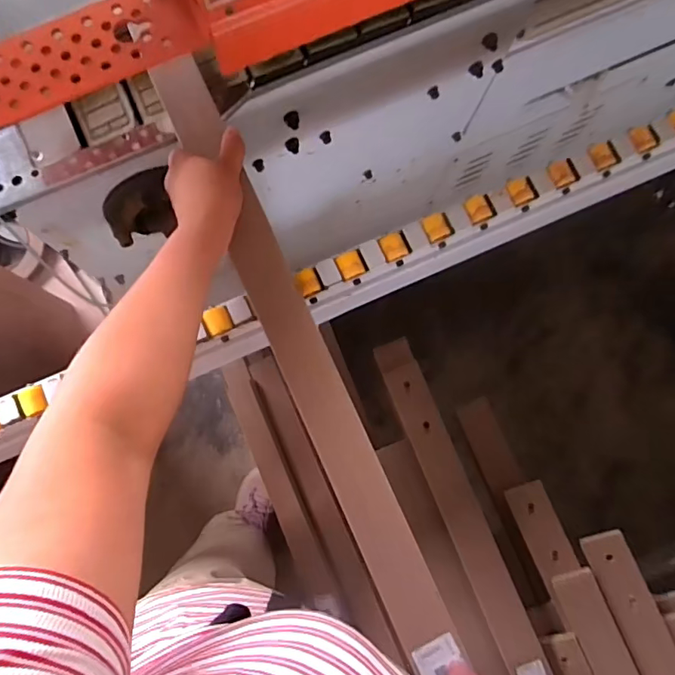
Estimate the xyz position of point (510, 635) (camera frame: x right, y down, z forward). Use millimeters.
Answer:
(266, 463, 774)

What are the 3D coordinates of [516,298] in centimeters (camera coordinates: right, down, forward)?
(54.0, -11.2, 157.8)

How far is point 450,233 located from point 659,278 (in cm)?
140.8

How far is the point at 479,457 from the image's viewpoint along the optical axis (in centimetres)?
91.5

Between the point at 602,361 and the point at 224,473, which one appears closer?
the point at 224,473

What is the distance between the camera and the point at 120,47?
1.542 feet

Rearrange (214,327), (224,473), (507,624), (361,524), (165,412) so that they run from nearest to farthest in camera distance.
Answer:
(165,412)
(361,524)
(214,327)
(507,624)
(224,473)

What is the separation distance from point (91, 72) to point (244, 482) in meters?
1.089

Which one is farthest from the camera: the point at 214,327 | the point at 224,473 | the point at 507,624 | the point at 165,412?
the point at 224,473

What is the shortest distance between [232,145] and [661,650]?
0.940 meters

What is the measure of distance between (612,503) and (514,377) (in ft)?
1.451

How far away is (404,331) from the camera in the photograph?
5.109 feet

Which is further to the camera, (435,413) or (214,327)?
(435,413)

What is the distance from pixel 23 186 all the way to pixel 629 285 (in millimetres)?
1647

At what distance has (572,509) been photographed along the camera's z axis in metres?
1.534

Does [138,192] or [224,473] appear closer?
[138,192]

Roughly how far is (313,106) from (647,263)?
139.2cm

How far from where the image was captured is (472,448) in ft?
3.029

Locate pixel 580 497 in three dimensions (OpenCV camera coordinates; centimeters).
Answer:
(72.1, 48.2, 152.9)

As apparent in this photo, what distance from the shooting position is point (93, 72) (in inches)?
18.30

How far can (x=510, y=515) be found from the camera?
2.841ft

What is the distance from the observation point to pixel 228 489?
4.614 ft

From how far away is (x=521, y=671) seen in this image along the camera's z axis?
780 mm
